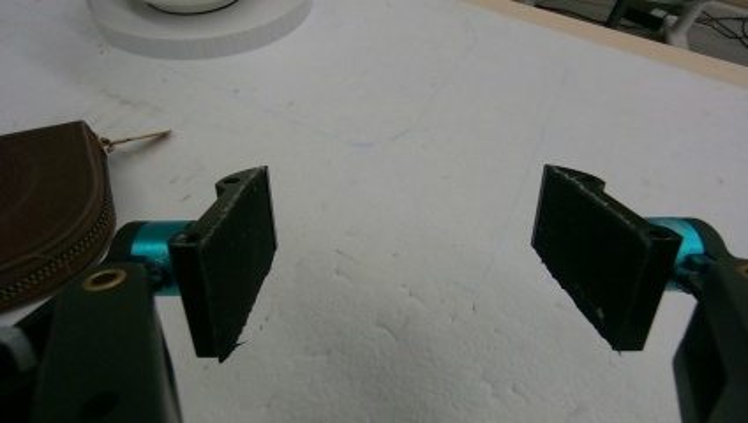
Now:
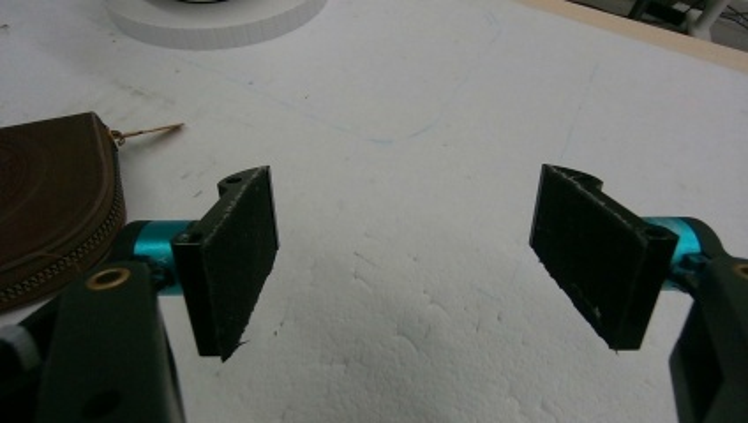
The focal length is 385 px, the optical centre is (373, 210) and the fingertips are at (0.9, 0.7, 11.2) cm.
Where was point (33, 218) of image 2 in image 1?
[25, 222]
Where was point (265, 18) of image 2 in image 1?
[249, 28]
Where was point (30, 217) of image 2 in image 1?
[23, 221]
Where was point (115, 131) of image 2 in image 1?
[104, 138]
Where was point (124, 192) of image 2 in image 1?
[113, 197]
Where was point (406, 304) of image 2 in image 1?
[386, 297]
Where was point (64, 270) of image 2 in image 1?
[56, 272]
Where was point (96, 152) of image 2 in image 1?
[86, 159]
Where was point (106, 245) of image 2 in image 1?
[97, 248]
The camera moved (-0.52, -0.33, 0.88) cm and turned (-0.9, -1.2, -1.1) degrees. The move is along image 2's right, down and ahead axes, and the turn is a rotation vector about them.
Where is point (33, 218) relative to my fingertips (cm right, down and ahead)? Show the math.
Same point in image 1: (25, 222)
Lens distortion: small
Corrected for the turn = (25, 222) rotated by (0.9, 1.2, 1.1) degrees = (39, 209)
Disparity in y = 209 - 218 = -9 px, too small to triangulate
Estimated depth ≈ 14.5 cm
Right of the camera ≈ -13.0 cm
Down from the camera ≈ 0.3 cm
Offset = (right, down, depth) - fingertips = (-13.0, 0.3, 14.5) - (0.9, 0.7, 11.2) = (-13.9, -0.4, 3.3) cm
If I closed now, would that point be between the fingertips? no
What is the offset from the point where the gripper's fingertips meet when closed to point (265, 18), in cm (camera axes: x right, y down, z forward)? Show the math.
Same point in image 1: (249, 28)
Lens distortion: small
Corrected for the turn = (249, 28) rotated by (0.9, 1.2, 1.1) degrees = (261, 19)
Disparity in x = 261 - 265 = -4 px, too small to triangulate
Estimated depth ≈ 25.7 cm
Right of the camera ≈ -7.3 cm
Down from the camera ≈ -13.0 cm
Offset = (right, down, depth) - fingertips = (-7.3, -13.0, 25.7) - (0.9, 0.7, 11.2) = (-8.2, -13.7, 14.5) cm
If I closed now, would that point be between the fingertips? no
